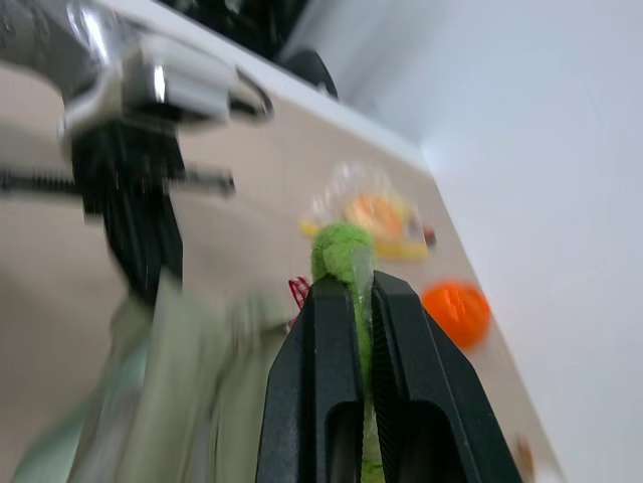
So how far away from us is the surface at (478, 401) in this picture? Tell me briefly.
About 6.2 cm from the camera.
Can you tell how much farther the camera is from the surface at (215, 97) than from the surface at (368, 257)? Tell me briefly.
Something like 10.3 cm.
What's the depth to the surface at (451, 298)? Tell me briefly.
Depth: 55.0 cm.
Please determine whether the surface at (533, 418) is closer to the camera than the surface at (400, 289). Answer yes or no.
No.
